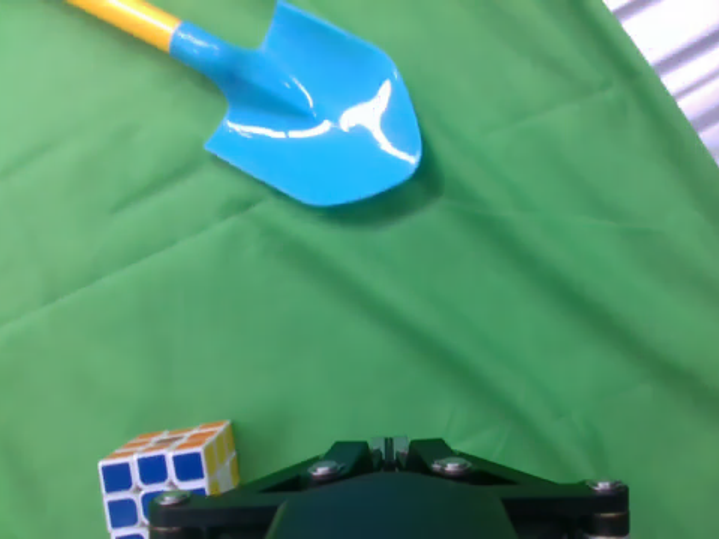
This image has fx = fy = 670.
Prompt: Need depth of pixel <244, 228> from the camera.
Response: Roughly 40.5 cm.

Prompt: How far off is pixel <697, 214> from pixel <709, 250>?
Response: Roughly 2.2 cm.

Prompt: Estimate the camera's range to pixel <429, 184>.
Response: It's about 39.9 cm away.

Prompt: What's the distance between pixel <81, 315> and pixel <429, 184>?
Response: I get 21.8 cm.

